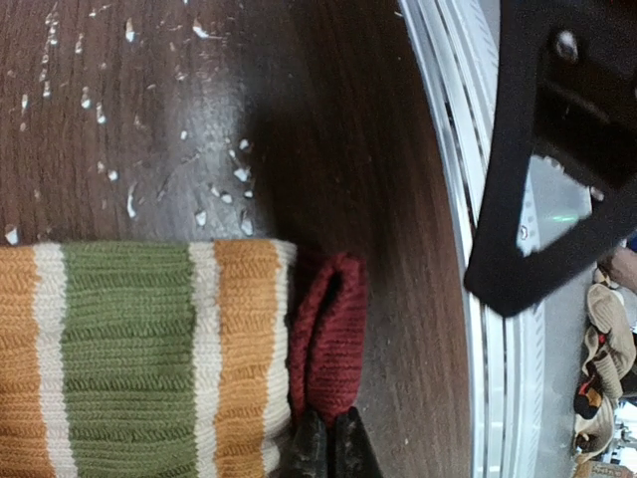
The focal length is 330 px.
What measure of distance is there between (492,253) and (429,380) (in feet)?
0.301

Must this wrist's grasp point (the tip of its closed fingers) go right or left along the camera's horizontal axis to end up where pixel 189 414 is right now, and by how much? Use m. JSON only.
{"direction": "left", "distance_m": 0.033}

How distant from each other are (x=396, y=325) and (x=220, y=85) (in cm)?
10.3

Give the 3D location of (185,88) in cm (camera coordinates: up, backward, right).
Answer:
(4.4, -7.9, -3.9)

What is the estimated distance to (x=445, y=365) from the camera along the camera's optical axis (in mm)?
146

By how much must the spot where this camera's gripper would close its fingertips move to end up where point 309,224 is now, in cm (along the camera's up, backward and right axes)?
(6.0, -0.9, -0.7)

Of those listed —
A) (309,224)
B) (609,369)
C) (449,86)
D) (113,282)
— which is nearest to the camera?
(113,282)

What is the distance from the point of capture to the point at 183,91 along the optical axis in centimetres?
7.9

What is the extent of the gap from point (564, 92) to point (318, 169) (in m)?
0.076

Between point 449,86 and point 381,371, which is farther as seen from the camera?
point 449,86

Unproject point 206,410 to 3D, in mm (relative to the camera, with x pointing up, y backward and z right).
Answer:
(-39, -70, -29)

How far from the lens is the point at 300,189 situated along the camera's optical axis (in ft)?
0.331

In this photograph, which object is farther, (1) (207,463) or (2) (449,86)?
(2) (449,86)

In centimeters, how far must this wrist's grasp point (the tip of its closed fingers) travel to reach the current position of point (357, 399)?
2.0

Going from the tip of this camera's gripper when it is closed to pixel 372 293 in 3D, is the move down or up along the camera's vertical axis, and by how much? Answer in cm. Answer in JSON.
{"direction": "up", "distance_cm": 3.7}

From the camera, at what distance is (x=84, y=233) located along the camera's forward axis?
63mm

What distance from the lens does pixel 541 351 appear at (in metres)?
0.236

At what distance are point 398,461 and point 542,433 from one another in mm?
254

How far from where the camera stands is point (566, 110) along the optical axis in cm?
6.1

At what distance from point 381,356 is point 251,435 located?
58 mm

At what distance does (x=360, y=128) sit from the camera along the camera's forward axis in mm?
119

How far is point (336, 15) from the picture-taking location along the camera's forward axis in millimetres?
116

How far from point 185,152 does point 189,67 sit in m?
0.026

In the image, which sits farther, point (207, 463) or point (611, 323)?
point (611, 323)

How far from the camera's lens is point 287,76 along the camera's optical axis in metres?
0.100

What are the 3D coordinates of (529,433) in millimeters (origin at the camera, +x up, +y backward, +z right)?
(-162, -228, 178)

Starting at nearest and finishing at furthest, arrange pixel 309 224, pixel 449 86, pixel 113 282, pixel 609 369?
pixel 113 282
pixel 309 224
pixel 449 86
pixel 609 369
